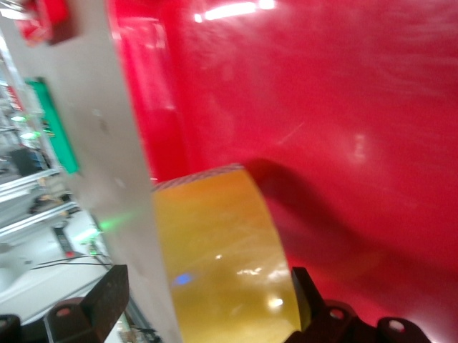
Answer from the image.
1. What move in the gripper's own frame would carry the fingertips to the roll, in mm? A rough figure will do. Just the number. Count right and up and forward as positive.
6, 30, -38
